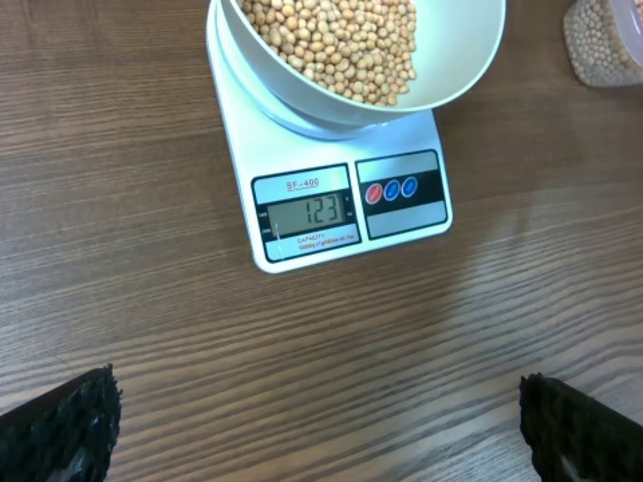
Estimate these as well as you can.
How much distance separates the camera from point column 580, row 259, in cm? 37.7 centimeters.
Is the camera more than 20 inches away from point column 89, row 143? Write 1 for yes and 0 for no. 0
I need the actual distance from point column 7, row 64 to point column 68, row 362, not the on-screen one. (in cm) 17.8 centimeters.
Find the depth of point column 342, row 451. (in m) 0.291 meters.
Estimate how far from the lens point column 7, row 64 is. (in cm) 25.9 centimeters.
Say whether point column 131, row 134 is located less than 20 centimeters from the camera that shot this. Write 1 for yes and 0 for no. 0
